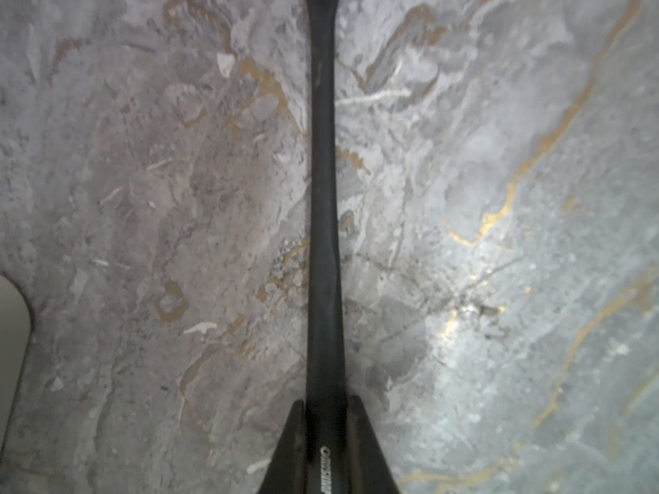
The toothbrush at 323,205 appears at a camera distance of 8 cm.
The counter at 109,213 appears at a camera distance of 9 cm.
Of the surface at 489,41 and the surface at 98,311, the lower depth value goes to the surface at 489,41.
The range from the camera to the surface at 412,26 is 8 cm.
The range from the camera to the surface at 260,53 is 8 cm.
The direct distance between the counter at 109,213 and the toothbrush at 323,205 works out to 7 cm.
